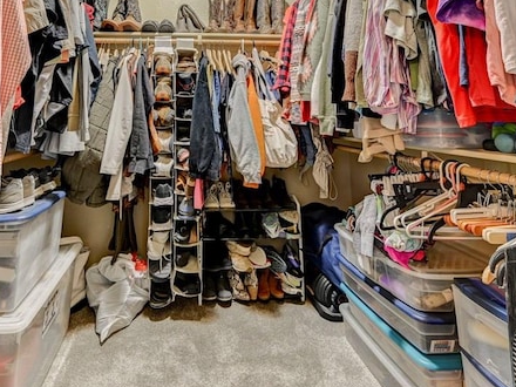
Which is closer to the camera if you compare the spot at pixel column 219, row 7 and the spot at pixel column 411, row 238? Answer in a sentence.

Out of the spot at pixel column 219, row 7 and the spot at pixel column 411, row 238, closest to the camera is the spot at pixel column 411, row 238.

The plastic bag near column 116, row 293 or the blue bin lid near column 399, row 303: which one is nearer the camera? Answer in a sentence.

In this photo, of the plastic bag near column 116, row 293 and the blue bin lid near column 399, row 303, the one closer to the camera is the blue bin lid.

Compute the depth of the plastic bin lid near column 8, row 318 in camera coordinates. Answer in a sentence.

In this image, the depth of the plastic bin lid near column 8, row 318 is roughly 1.20 m.

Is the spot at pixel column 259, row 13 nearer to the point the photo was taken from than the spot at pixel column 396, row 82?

No

